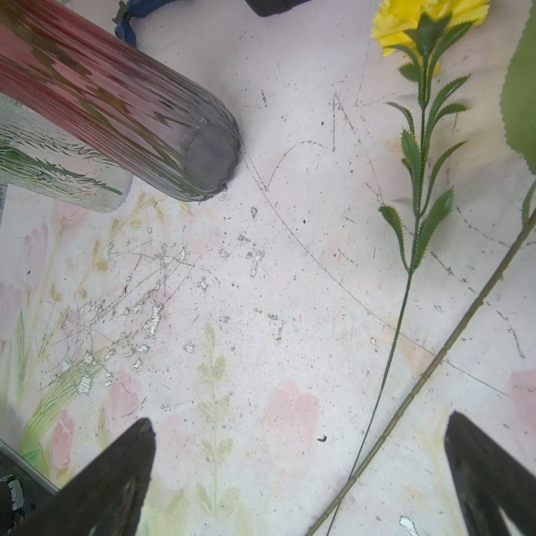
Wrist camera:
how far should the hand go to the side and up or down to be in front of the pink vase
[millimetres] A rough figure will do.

155 to the left, 113 up

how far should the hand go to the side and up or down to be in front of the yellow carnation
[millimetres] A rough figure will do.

65 to the right, 134 up

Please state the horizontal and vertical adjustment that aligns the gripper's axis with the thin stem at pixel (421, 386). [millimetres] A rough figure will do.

81 to the right, 67 down

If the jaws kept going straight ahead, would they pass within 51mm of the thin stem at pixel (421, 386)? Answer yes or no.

no

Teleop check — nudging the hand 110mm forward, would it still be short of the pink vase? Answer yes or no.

yes

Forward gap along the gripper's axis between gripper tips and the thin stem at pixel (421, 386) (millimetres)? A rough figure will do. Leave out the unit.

80

